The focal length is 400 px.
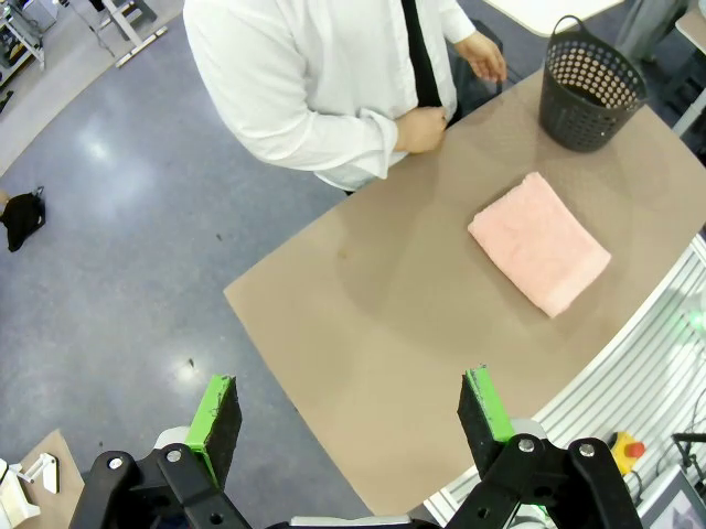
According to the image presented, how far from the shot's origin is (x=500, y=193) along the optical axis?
82.4 cm

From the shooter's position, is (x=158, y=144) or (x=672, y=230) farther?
(x=158, y=144)

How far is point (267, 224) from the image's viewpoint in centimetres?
187.6

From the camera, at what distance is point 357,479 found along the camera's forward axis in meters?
0.70

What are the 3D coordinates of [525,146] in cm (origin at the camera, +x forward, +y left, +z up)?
(85.0, -40.9, 29.3)

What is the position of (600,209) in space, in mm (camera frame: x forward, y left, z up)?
(780, -565, 138)

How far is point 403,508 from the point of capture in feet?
2.19

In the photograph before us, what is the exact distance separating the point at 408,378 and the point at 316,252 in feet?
1.05

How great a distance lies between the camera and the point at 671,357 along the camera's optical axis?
779mm

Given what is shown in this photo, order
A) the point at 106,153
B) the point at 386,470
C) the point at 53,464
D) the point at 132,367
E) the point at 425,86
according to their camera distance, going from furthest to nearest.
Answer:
the point at 106,153
the point at 132,367
the point at 53,464
the point at 425,86
the point at 386,470

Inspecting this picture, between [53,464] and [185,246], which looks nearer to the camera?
[53,464]

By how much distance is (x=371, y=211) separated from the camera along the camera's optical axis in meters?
0.85

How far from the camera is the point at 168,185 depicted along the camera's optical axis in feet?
6.68

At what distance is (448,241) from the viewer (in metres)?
0.81

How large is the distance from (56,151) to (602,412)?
11.287 ft

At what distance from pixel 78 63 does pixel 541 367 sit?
3.93m

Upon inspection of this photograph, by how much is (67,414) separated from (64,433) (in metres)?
0.12

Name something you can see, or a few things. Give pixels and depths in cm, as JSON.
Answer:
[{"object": "towel", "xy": [539, 244], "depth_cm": 72.4}]
